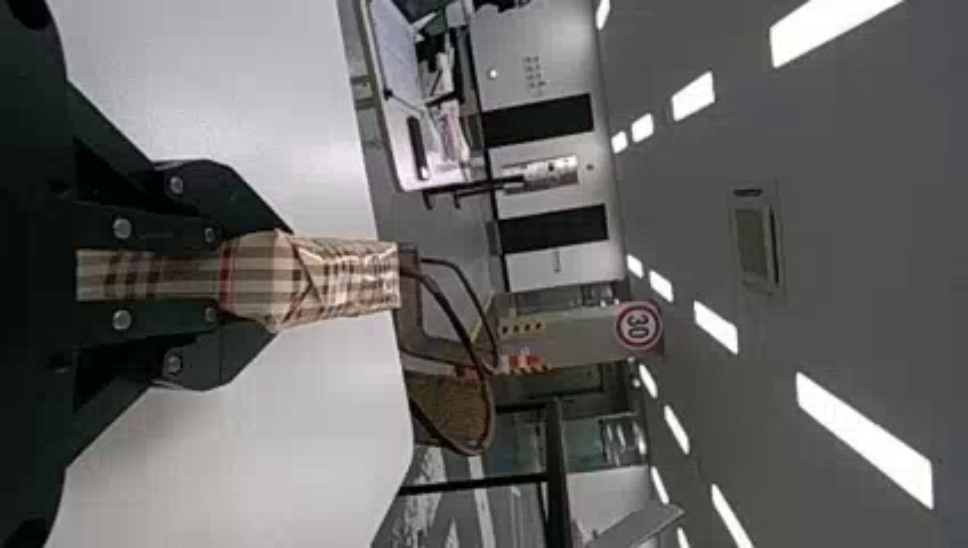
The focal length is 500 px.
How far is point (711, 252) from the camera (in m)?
5.158
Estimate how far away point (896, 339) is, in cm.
258.3
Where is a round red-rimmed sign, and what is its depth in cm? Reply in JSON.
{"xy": [640, 316], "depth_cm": 478.6}
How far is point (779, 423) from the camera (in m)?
4.106
